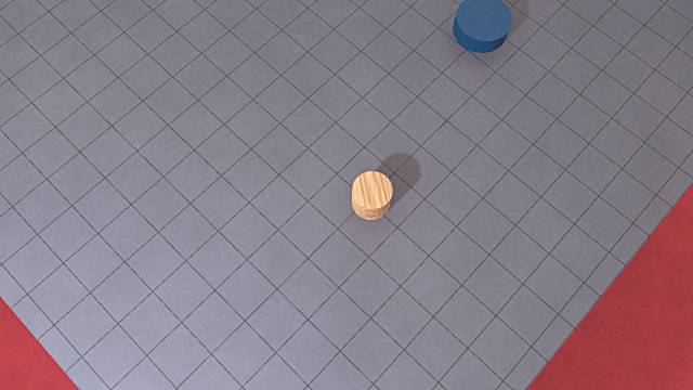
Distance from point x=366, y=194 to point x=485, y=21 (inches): 8.7
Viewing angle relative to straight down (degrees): 21
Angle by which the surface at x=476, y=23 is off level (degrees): 0
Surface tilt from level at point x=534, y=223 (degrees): 0
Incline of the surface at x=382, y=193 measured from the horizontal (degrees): 0
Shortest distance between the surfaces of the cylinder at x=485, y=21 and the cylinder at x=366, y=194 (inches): 6.8
